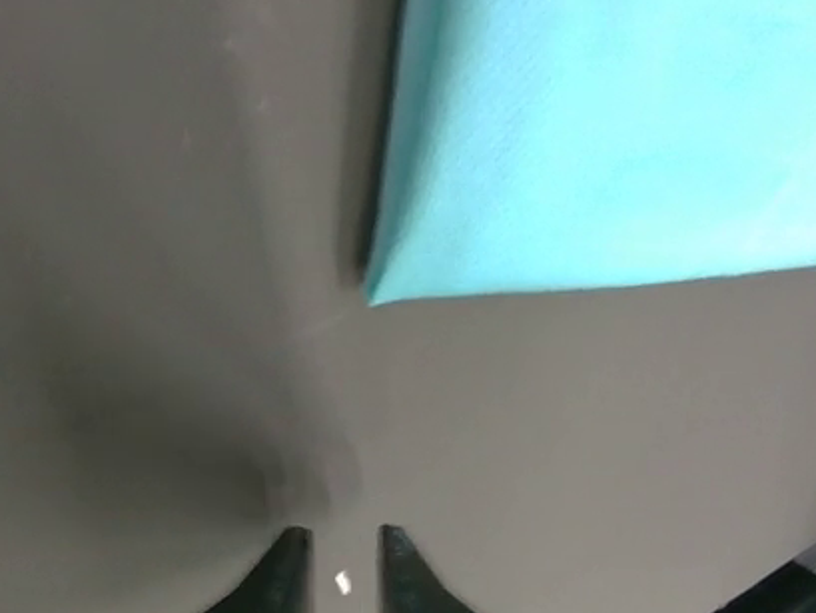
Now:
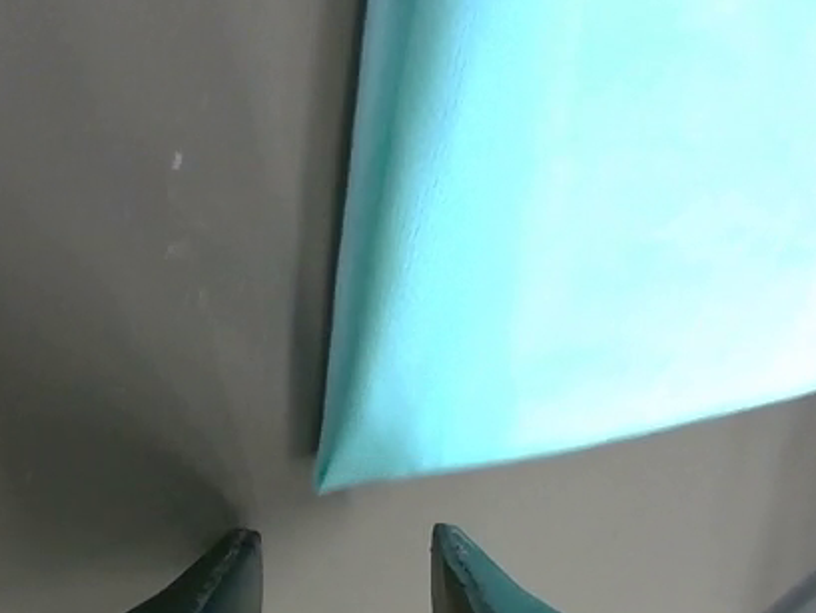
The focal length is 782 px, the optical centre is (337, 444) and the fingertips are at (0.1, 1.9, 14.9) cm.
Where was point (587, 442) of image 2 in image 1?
[675, 276]
